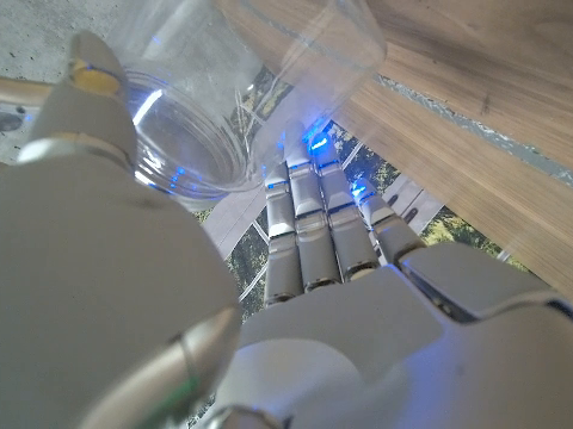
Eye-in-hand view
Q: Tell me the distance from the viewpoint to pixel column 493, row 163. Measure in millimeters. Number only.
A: 225
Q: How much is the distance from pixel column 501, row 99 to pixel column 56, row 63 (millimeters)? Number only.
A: 856
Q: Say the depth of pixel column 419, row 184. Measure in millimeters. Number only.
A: 459
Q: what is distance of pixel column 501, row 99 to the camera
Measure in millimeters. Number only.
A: 164
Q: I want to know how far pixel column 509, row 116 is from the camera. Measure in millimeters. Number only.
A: 170
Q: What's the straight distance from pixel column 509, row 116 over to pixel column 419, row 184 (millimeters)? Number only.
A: 302
